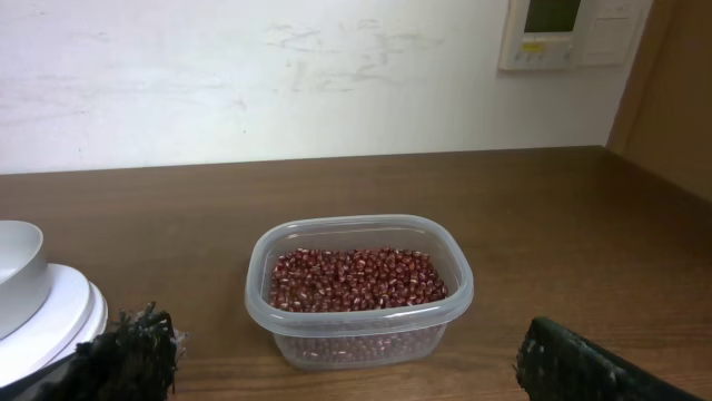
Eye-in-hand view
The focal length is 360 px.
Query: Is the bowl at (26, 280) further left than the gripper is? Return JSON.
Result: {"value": true}
